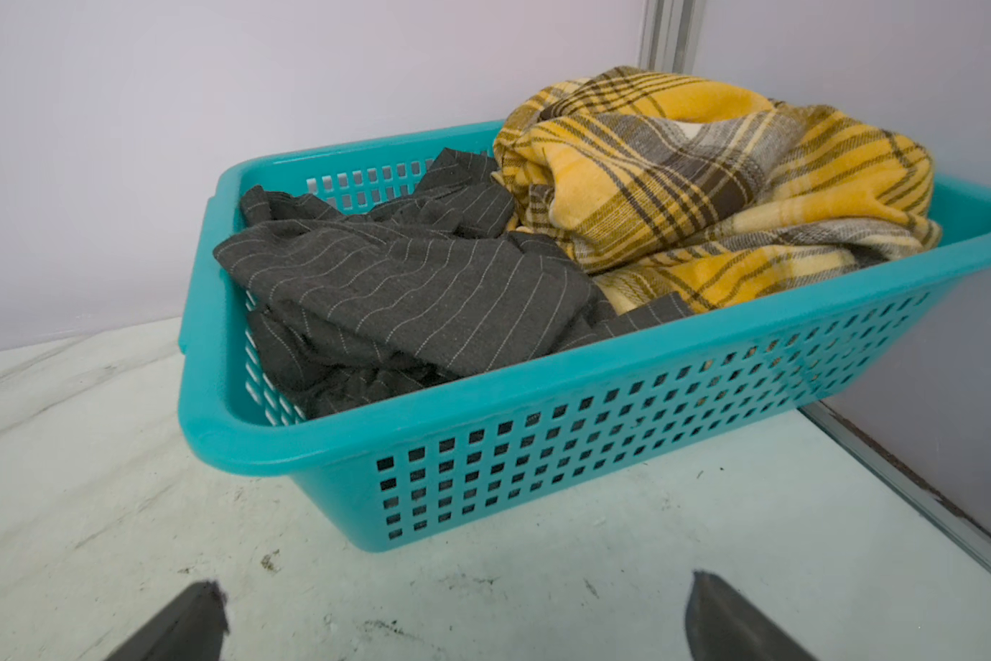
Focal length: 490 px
* **EE-frame vertical error the grey pinstriped garment at <405, 298>:** up by 0.7 centimetres
* **the yellow plaid garment at <725, 197> distance from lens:** 24.8 centimetres
* **the yellow plaid garment at <725, 197> lateral offset from jaws:** right by 14.6 centimetres
* **distance from fingertips to the teal basket at <419, 463>:** 7.1 centimetres
* **the grey pinstriped garment at <405, 298> L-R distance from jaws:** left by 1.5 centimetres
* **TCP to the grey pinstriped garment at <405, 298> along tool axis:** 12.3 centimetres
